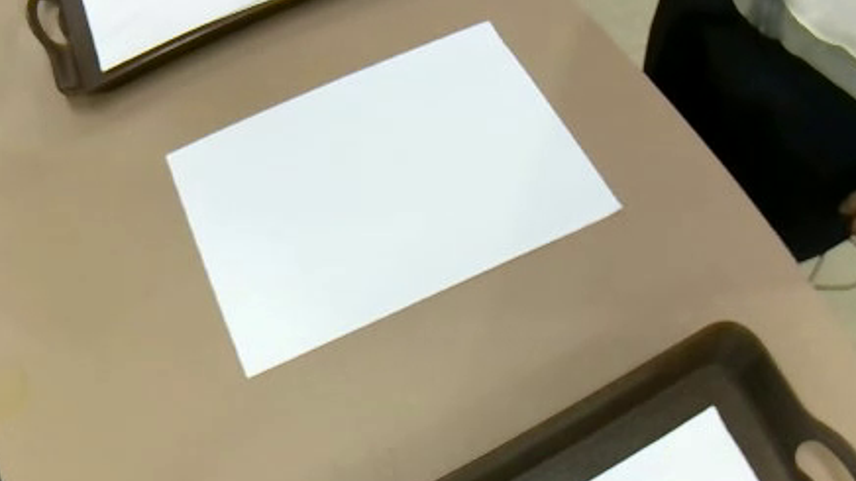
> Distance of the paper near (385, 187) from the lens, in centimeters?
52.2
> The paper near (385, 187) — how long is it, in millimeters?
295
